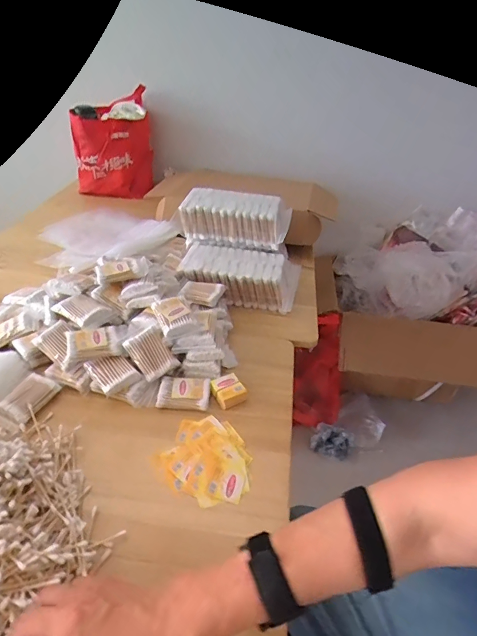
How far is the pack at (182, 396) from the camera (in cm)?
60.1
